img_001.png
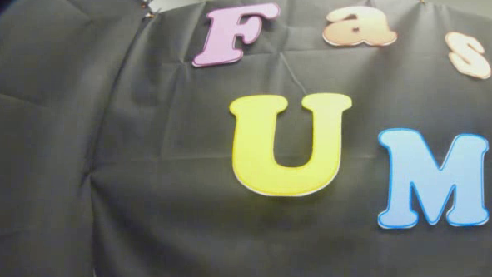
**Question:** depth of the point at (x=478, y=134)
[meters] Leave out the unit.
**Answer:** 0.577

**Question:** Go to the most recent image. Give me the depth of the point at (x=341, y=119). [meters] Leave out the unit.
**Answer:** 0.703

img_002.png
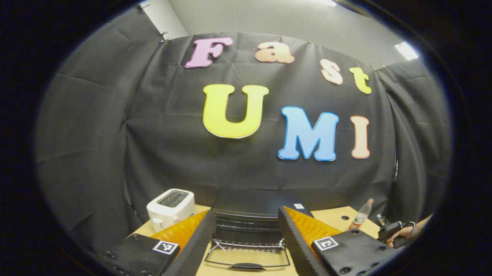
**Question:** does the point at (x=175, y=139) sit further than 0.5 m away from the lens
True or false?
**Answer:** True.

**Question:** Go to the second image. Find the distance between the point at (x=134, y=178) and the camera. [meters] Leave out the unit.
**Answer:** 0.654

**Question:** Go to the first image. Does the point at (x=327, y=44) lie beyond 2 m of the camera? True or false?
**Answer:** False.

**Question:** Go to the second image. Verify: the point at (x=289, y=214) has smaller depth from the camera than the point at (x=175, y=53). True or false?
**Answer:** True.

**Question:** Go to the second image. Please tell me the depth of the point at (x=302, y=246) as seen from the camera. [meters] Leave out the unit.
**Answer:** 0.060

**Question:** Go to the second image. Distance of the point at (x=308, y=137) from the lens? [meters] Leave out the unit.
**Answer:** 0.699

